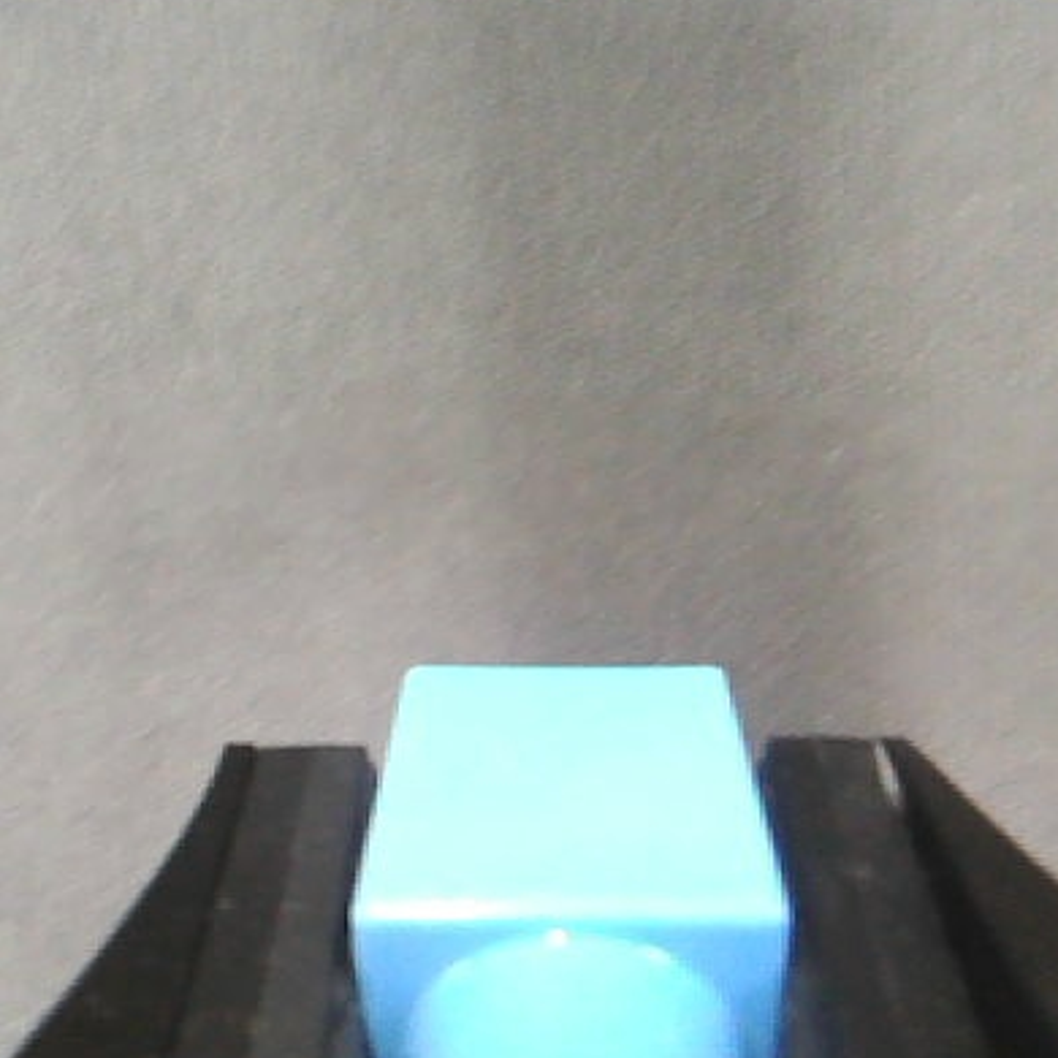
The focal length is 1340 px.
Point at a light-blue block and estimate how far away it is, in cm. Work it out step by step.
Position in the image: (571, 918)
Edge pixels: (354, 921), (788, 921)
Size in the image = 788 − 354 = 434 px
Real size ≈ 2.8 cm
Depth = focal length × real size / size in the image = 1340 × 2.8 / 434 = 8.6 cm
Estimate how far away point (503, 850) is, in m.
0.093
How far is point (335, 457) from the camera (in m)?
0.223
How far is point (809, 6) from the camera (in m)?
0.214
